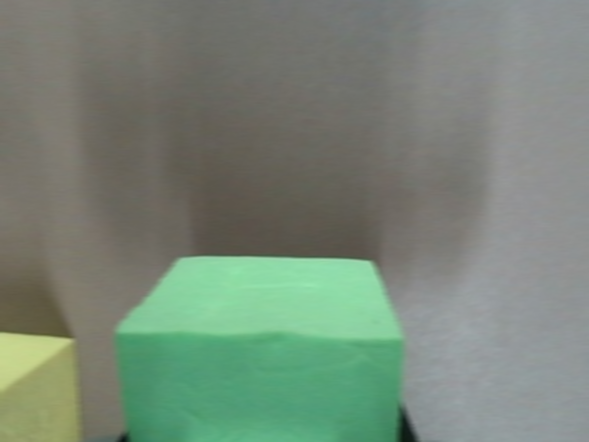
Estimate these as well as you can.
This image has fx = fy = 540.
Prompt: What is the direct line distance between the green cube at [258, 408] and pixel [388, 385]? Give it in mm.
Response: 27 mm.

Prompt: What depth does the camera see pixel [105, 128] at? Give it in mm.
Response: 203 mm.

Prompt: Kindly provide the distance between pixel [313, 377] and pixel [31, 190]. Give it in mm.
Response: 156 mm.

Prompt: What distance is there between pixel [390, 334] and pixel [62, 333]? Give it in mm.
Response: 163 mm.

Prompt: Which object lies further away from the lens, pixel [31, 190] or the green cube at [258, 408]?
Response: Pixel [31, 190].

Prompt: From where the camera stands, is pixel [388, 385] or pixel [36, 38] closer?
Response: Pixel [388, 385].

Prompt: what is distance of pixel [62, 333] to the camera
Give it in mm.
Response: 222 mm.

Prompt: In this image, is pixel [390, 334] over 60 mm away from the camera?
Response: Yes.

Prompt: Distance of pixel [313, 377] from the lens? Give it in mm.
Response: 108 mm.

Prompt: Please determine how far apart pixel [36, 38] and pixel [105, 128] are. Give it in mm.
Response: 41 mm.

